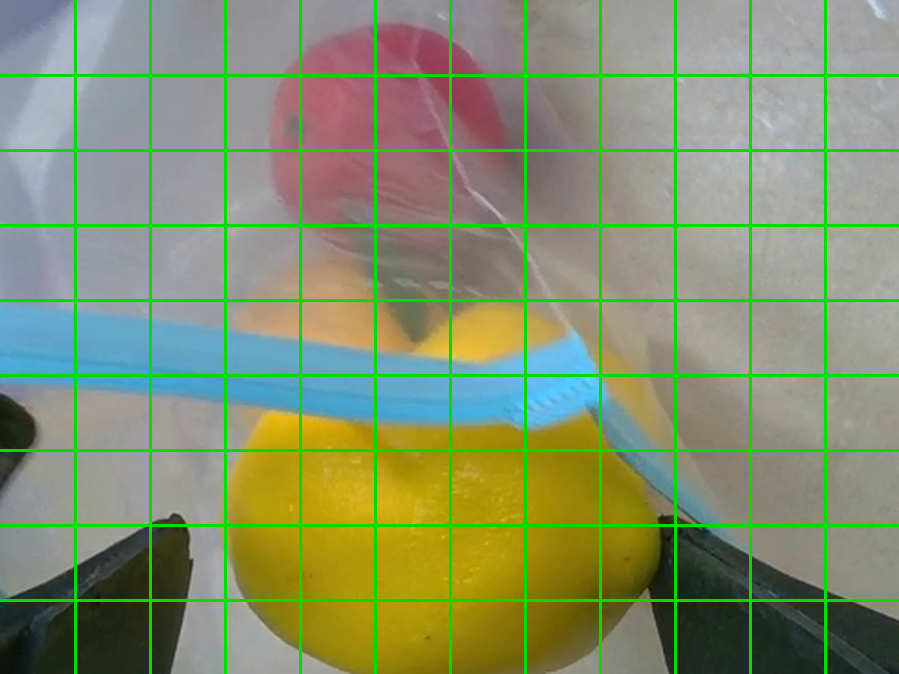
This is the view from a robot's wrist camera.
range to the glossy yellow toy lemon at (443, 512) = 5 inches
